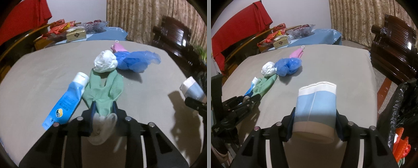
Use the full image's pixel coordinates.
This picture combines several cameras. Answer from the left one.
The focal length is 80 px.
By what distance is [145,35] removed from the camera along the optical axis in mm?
1510

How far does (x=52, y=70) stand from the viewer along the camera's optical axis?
0.21 meters

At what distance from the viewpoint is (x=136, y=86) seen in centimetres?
16.7

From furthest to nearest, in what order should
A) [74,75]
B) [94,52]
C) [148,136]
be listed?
[94,52] > [74,75] > [148,136]

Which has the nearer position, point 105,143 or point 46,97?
point 105,143

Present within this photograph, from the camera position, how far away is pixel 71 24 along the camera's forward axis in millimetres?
468

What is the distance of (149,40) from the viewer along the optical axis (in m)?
1.53

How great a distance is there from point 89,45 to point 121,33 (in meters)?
0.35

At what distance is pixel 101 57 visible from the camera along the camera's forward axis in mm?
150

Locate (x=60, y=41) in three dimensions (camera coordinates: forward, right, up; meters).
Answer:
(0.422, -0.296, 0.295)

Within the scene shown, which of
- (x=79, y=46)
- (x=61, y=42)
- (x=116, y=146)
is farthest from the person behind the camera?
(x=61, y=42)

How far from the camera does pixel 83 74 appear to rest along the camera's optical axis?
14.6 centimetres

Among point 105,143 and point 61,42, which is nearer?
point 105,143

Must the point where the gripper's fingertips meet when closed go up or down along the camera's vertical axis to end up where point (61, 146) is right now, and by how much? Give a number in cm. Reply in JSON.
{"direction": "down", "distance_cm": 2.1}

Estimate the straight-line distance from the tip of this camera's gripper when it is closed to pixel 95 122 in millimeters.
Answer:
44

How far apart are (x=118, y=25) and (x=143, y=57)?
2303 mm

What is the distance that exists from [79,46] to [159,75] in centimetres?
34.7

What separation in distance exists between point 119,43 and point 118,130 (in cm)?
35.6

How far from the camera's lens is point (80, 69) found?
211 millimetres

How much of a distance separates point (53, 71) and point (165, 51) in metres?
1.30

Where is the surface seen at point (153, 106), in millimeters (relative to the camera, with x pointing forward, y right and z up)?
(132, 98, -43)

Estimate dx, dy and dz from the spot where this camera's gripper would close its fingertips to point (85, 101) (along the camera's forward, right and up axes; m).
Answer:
(0.013, -0.036, 0.004)

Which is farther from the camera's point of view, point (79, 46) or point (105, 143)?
point (79, 46)

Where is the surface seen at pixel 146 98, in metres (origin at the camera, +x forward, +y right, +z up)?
(0.145, 0.087, -0.028)

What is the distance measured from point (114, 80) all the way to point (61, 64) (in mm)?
189

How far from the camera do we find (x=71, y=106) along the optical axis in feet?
0.42

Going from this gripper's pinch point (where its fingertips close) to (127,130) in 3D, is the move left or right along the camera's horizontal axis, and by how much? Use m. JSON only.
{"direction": "right", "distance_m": 0.022}
